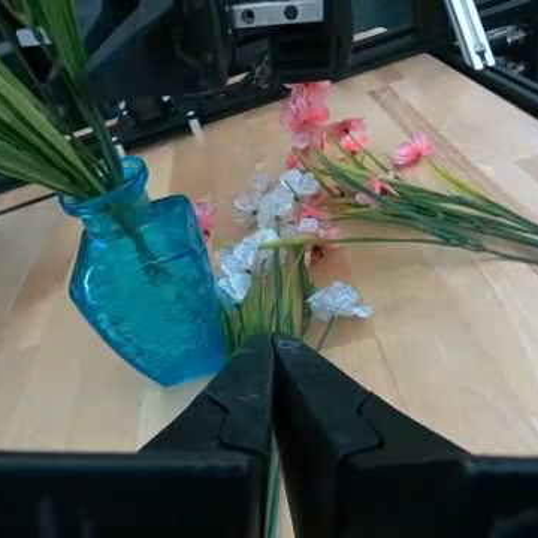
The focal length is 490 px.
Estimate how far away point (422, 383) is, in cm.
23.9
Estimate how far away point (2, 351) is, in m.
0.38
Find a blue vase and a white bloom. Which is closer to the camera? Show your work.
Blue vase: pixel (142, 278), depth ~ 24.8 cm
White bloom: pixel (335, 301), depth ~ 28.4 cm
Depths: 24.8 < 28.4
Closer: blue vase
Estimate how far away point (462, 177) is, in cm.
36.5
